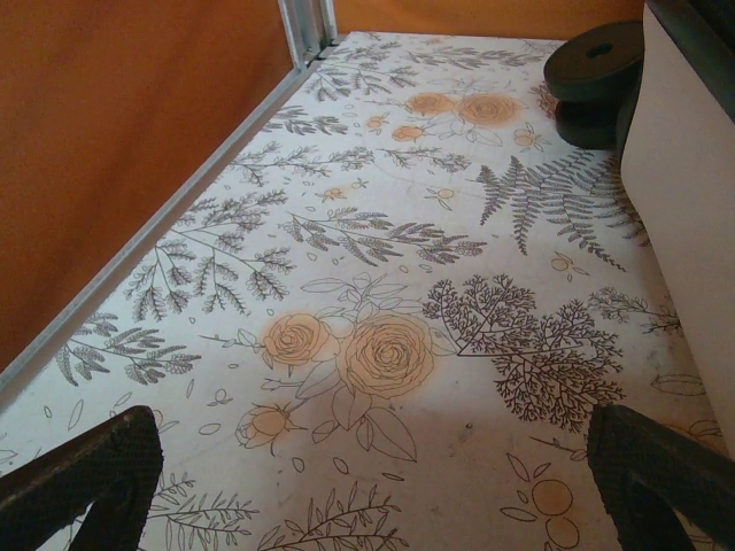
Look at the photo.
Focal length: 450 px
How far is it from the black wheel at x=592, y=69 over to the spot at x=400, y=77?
~14.7cm
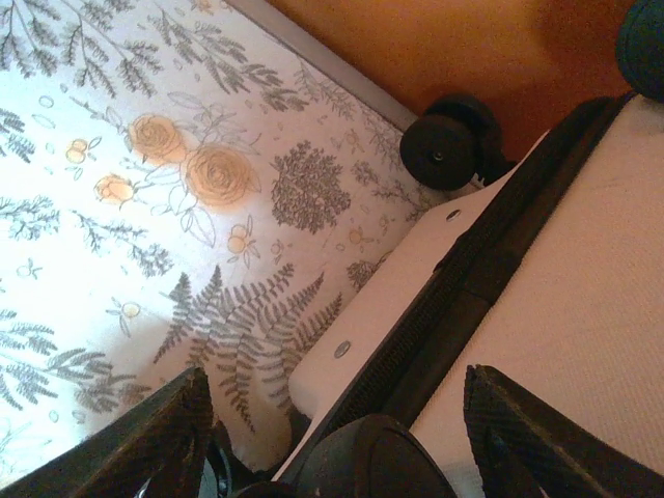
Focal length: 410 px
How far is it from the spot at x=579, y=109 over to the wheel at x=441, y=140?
~8.3cm
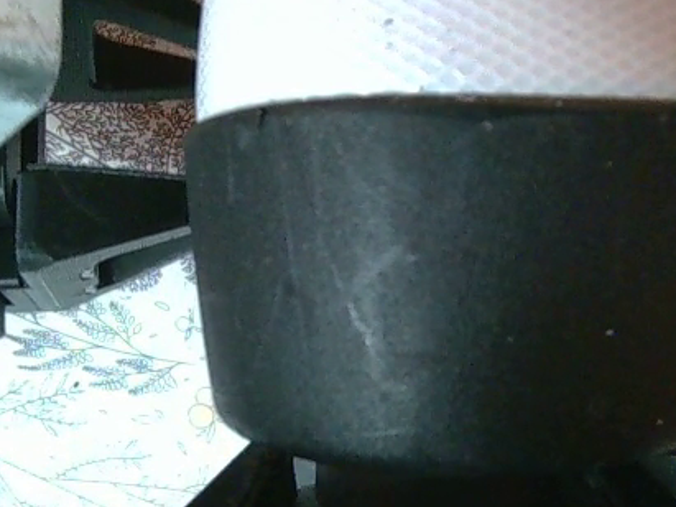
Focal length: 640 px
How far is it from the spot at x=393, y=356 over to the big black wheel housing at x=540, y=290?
~1.3cm
